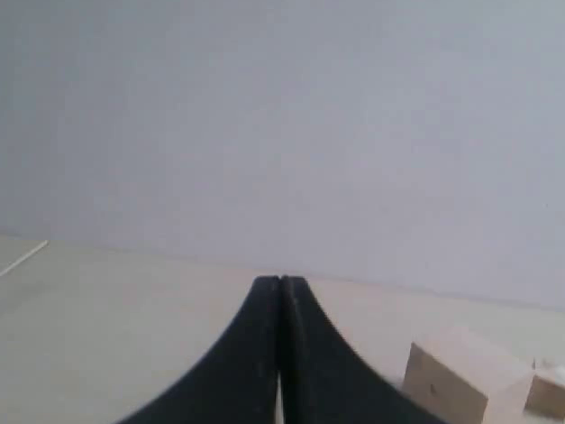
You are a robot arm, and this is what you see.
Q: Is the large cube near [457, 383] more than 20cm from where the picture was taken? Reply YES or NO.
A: YES
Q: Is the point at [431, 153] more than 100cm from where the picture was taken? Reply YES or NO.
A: NO
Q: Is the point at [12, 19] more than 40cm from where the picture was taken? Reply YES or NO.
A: YES
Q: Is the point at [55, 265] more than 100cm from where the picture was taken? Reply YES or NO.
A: NO
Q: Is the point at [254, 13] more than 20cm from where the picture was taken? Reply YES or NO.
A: YES
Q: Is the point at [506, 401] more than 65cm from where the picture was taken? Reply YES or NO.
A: NO
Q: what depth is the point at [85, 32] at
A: 60.0cm
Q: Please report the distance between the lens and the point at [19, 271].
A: 62.1cm
